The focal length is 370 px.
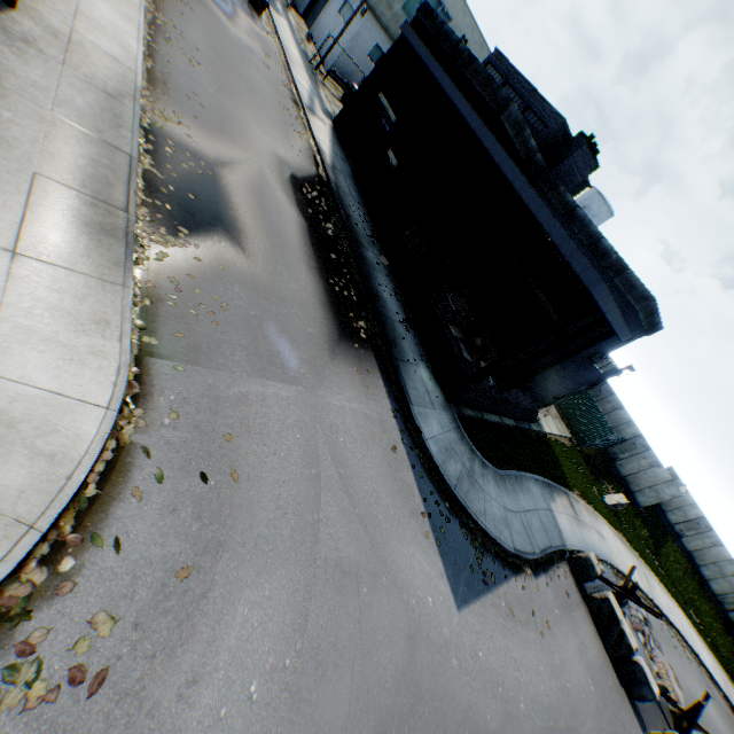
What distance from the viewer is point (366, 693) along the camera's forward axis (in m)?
5.80

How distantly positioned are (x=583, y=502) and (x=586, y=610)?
7.27 meters

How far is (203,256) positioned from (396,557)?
7806 millimetres

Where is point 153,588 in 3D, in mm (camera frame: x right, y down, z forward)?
(-2629, 2728, 4512)

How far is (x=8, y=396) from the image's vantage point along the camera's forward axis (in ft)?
14.0

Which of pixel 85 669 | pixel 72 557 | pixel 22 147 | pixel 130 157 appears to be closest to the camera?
pixel 85 669

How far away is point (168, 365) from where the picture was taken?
20.3 ft

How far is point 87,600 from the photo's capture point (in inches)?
159

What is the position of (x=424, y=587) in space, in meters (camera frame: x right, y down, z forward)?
(1.26, 4.78, 7.95)

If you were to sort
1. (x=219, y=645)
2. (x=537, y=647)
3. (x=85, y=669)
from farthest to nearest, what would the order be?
(x=537, y=647) > (x=219, y=645) > (x=85, y=669)

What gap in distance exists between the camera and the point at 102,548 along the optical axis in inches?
172

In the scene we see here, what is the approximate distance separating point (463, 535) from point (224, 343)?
26.2 feet

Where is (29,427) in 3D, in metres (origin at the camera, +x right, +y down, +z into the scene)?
(-3.93, 0.70, 4.27)

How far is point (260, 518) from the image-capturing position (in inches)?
237

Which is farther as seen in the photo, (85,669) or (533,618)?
(533,618)

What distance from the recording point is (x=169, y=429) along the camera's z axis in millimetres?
5660

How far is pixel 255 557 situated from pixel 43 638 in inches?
97.9

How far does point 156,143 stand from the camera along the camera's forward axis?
902cm

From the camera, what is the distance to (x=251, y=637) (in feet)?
16.5

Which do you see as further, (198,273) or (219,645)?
(198,273)

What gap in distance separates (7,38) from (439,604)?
46.9 feet

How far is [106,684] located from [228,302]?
6.34m
